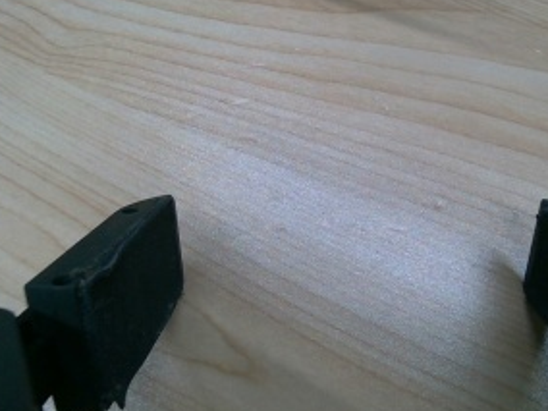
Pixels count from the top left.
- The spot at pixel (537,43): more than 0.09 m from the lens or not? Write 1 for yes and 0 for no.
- 1
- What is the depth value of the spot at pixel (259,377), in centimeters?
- 9.3 cm
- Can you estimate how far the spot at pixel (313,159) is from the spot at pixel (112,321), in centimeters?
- 6.7 cm
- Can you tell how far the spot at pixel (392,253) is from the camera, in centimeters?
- 10.2 cm
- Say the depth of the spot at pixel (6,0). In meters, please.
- 0.157 m
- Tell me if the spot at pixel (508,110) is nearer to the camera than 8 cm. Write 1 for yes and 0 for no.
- 0
